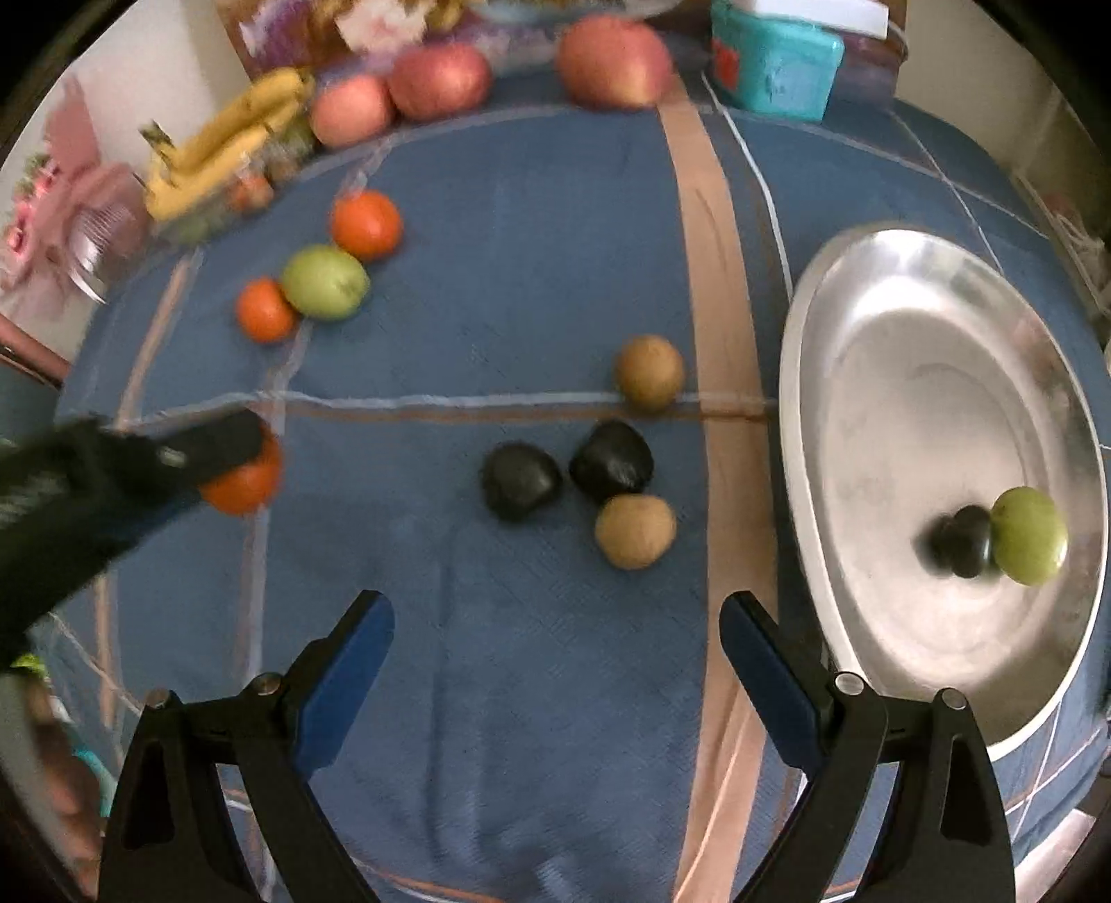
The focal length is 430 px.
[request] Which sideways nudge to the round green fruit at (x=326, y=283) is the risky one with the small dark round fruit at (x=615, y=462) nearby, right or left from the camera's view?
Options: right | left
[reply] right
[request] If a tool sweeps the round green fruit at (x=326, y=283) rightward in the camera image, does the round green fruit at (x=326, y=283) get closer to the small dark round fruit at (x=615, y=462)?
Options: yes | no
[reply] yes
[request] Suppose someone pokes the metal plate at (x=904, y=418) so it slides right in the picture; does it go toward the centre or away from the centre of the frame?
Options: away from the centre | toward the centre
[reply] away from the centre
